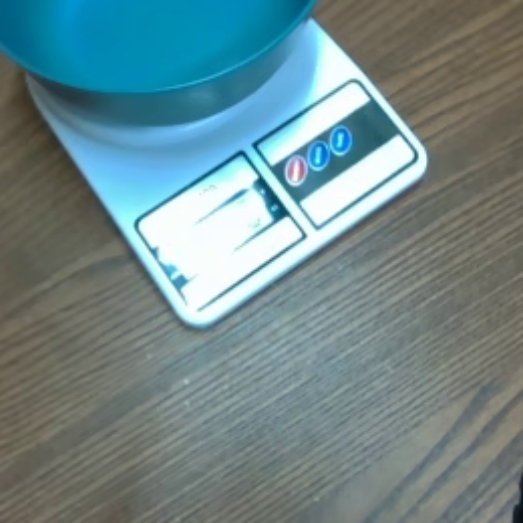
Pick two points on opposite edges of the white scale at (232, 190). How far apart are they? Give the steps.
True size ≈ 15.1 cm
Edge pixels: (109, 210), (344, 52)
Size in the image = √((344 − 109)² + (210 − 52)²) = 283 px
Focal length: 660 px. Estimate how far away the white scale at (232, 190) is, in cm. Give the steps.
Depth = focal length × true size / size in the image = 660 × 15.1 / 283 = 35.2 cm
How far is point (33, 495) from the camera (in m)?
0.302
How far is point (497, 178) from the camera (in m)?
0.345
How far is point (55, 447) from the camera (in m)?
0.309
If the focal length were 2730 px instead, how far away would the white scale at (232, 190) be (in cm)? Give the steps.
Depth = focal length × true size / size in the image = 2730 × 15.1 / 283 = 145.7 cm
